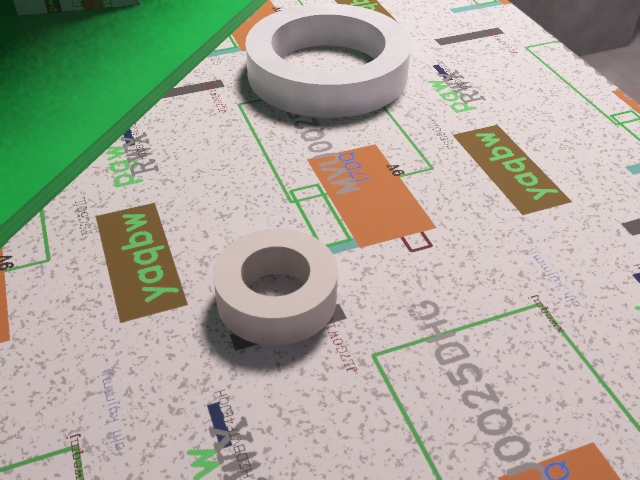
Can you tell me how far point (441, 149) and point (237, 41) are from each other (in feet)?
0.612

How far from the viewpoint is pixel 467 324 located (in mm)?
333

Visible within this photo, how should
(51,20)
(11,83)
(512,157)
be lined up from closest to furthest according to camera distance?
(512,157), (11,83), (51,20)

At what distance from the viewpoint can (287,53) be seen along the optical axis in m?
0.512

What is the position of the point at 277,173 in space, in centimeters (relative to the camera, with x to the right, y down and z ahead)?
(-2.4, -3.8, 41.3)

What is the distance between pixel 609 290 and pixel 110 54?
34.9 centimetres

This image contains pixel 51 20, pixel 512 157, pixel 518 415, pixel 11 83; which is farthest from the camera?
pixel 51 20

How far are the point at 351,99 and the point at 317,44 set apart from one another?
3.67 inches

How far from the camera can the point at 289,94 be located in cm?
44.9

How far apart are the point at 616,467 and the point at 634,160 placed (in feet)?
0.686

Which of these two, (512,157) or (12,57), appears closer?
(512,157)

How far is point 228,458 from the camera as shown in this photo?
0.283 meters

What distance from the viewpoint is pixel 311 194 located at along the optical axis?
1.312ft

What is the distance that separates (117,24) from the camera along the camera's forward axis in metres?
0.520

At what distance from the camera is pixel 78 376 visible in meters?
0.310

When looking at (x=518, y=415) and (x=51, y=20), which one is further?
(x=51, y=20)

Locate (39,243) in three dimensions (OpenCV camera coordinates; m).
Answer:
(-0.144, 0.002, 0.370)

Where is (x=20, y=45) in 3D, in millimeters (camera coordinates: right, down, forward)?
(-206, -134, 497)

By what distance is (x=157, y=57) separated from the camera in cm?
48.6

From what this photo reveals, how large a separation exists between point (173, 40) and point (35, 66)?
93 millimetres

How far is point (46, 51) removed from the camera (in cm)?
49.1

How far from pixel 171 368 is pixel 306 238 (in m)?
0.088

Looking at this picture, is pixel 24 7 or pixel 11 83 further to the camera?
pixel 24 7
